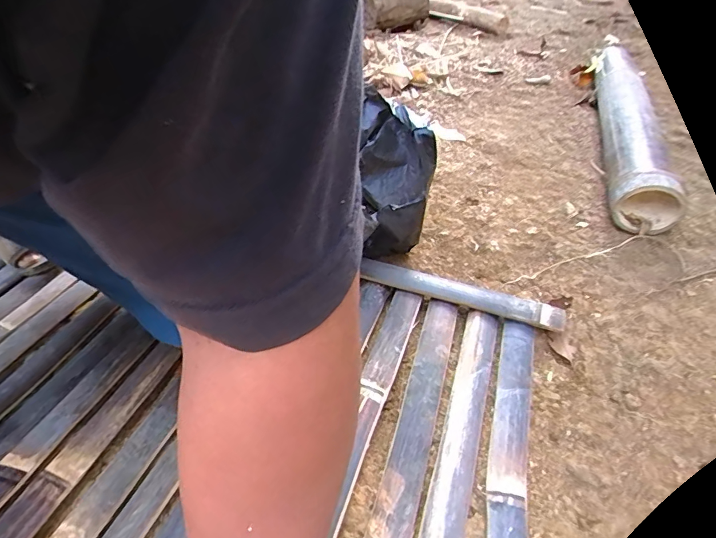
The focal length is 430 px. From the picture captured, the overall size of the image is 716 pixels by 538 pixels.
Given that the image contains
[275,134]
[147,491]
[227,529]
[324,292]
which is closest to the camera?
[275,134]

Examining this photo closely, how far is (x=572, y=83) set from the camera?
1130 millimetres

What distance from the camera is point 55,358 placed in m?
0.461

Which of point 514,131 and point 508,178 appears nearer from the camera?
point 508,178

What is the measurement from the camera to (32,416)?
0.403 meters

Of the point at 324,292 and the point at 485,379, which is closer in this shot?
the point at 324,292

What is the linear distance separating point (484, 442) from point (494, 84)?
3.355 ft

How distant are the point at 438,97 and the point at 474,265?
0.639 metres

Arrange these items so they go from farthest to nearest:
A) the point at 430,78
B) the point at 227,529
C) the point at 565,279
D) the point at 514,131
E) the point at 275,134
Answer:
the point at 430,78 → the point at 514,131 → the point at 565,279 → the point at 227,529 → the point at 275,134

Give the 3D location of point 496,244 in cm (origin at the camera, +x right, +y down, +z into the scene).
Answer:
(19.7, -3.5, 60.6)

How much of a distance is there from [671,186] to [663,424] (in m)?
0.323

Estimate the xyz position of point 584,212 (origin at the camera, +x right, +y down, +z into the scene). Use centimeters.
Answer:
(35.1, -8.8, 66.0)

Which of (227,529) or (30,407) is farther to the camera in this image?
(30,407)

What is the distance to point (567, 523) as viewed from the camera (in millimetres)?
342

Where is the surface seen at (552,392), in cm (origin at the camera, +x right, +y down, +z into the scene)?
(19.7, 12.5, 43.1)

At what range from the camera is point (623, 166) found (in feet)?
2.071

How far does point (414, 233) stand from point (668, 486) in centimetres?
36.3

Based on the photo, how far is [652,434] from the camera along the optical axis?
39.2 cm

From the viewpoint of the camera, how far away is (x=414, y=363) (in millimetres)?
453

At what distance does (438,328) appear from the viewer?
48.2 centimetres

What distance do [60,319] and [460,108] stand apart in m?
0.912

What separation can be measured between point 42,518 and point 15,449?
75 mm

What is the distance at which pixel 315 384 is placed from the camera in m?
0.169
